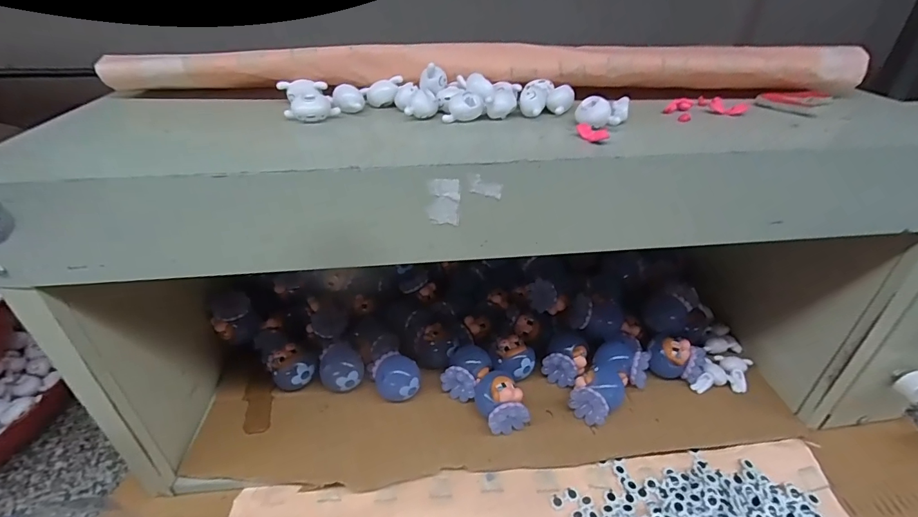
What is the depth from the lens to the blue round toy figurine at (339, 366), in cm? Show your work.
Edge pixels: (341, 340), (341, 392)
Real size parallel to the image plane ≈ 5.1 cm
Size in pixels = 392 - 340 = 52 px
Focal length ≈ 440 px
Distance from the camera = focal length * real size / size in pixels = 440 * 5.1 / 52 = 43.2 cm
